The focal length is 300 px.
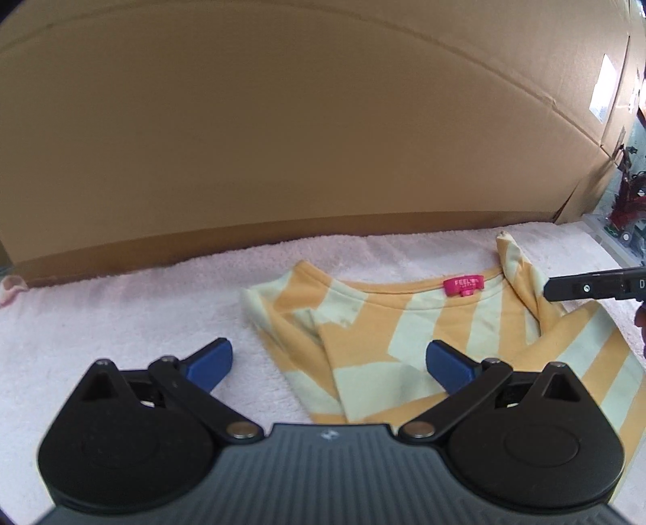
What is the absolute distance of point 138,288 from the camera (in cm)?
16.8

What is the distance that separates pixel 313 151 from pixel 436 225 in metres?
0.16

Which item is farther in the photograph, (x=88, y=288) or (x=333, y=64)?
(x=88, y=288)

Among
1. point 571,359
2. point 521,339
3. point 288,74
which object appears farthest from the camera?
point 521,339

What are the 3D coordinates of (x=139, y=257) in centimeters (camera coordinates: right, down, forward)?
(-13.1, -0.8, 17.4)

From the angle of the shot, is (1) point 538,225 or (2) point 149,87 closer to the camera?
(2) point 149,87

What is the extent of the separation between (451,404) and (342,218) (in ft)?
0.58

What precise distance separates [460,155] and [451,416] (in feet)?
0.72

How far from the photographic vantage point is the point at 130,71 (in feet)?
0.31

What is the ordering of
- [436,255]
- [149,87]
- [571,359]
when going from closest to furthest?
[149,87], [571,359], [436,255]

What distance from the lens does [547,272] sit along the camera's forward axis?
27.1 cm

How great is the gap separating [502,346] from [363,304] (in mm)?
104

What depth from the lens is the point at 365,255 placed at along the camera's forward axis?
0.23 meters

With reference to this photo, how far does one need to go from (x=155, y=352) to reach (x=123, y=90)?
13.7cm

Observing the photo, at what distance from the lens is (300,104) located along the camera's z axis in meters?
0.15

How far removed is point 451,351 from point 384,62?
0.518 ft

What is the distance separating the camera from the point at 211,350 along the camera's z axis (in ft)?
0.39

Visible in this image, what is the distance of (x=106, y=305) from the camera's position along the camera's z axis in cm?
15.2

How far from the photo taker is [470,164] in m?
0.23

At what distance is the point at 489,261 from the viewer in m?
0.26

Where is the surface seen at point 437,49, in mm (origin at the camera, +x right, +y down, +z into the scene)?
(65, -137, 143)

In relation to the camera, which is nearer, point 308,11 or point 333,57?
point 308,11

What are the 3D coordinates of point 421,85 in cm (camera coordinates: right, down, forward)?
(5.7, -11.7, 16.1)
